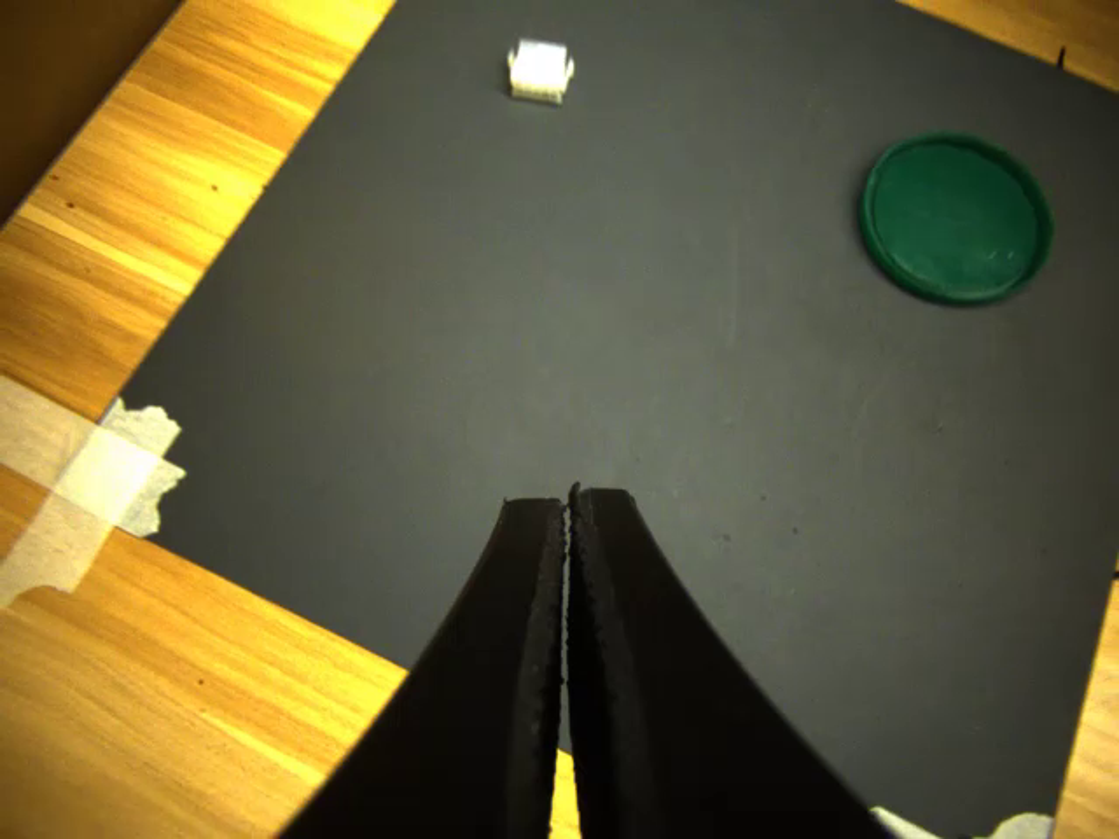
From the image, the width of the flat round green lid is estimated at 7.0 centimeters.
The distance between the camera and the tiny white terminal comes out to 40.5 centimeters.
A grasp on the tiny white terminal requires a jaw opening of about 2.5 centimeters.
